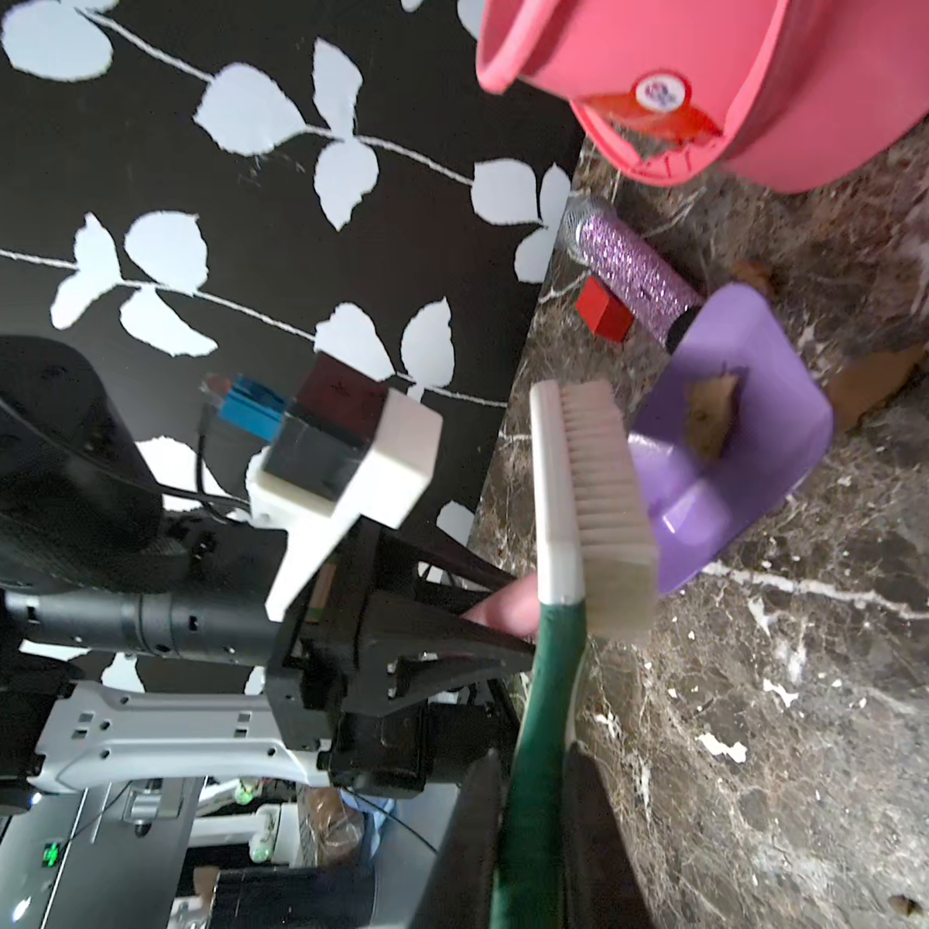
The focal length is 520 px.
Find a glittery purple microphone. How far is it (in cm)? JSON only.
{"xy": [640, 279], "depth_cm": 35.7}
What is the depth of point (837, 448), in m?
0.24
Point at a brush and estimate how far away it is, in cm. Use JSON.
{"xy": [594, 539], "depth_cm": 11.9}
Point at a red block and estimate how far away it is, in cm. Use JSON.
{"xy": [609, 320], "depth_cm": 42.3}
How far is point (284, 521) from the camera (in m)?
0.18
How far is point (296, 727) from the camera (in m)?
0.20
